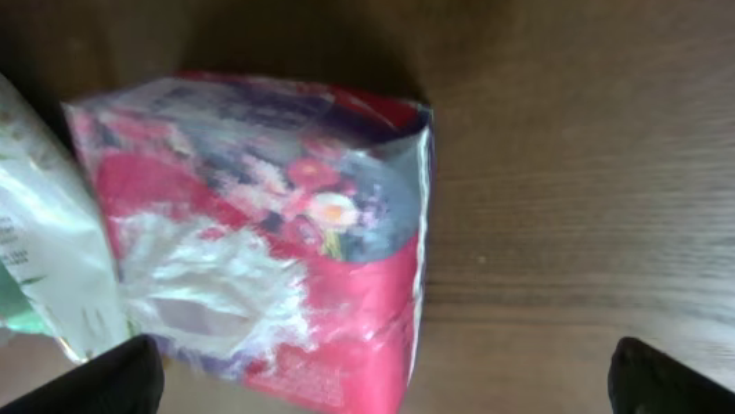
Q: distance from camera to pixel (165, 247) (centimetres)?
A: 16.5 centimetres
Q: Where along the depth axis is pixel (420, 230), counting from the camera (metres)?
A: 0.157 metres
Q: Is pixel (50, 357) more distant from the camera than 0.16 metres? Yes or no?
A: Yes
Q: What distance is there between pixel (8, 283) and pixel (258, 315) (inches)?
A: 8.7 inches
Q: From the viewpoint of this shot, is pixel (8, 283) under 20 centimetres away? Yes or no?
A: No
